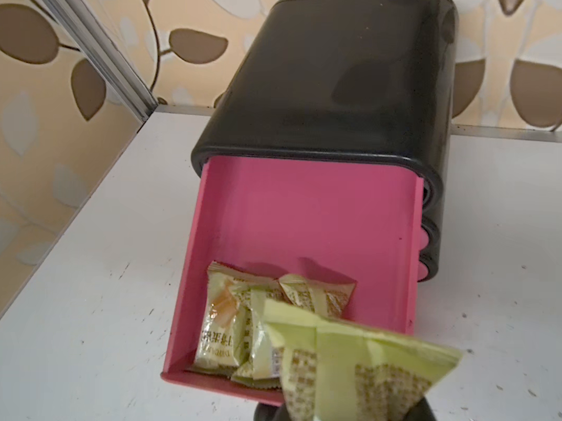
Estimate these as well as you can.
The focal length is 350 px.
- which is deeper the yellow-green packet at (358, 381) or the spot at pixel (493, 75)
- The spot at pixel (493, 75).
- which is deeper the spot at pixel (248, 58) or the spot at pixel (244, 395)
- The spot at pixel (248, 58).
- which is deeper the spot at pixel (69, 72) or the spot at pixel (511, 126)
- The spot at pixel (69, 72).
